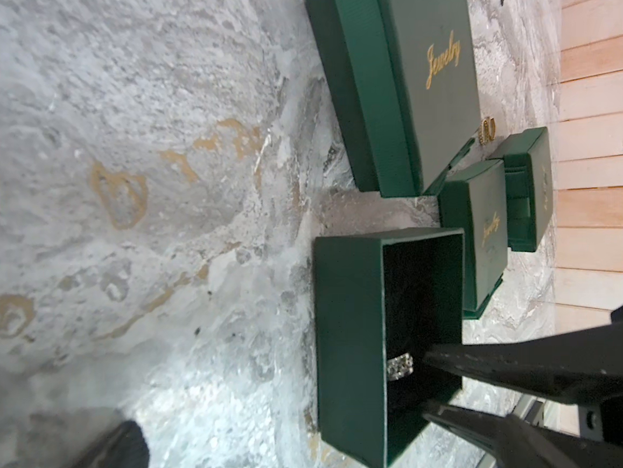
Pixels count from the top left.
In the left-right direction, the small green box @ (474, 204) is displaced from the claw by 0.099 m right.
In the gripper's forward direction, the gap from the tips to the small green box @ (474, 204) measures 0.150 m.
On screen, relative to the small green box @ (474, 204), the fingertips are lower.
